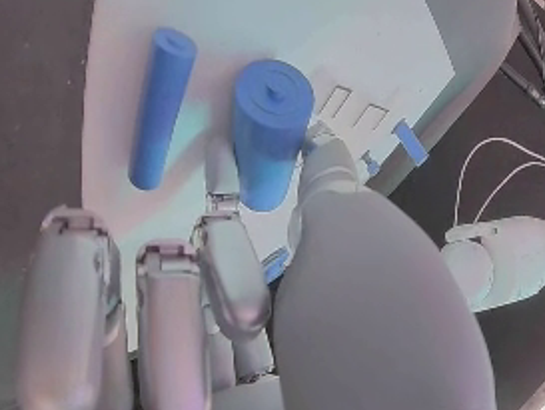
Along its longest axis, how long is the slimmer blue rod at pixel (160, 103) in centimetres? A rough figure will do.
5 cm
